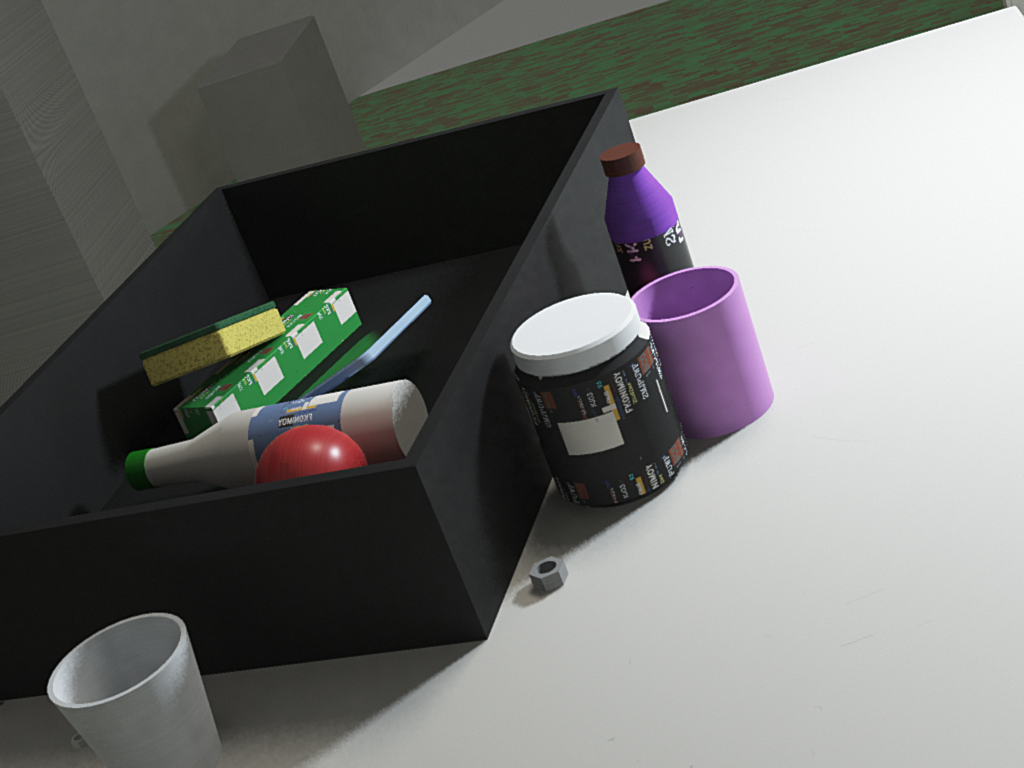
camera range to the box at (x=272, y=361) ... 134cm.
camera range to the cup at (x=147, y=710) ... 88cm.
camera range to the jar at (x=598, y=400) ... 99cm.
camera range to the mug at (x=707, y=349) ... 103cm.
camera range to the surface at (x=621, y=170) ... 115cm.
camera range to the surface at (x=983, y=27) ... 159cm.
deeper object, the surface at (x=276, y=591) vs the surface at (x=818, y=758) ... The surface at (x=276, y=591).
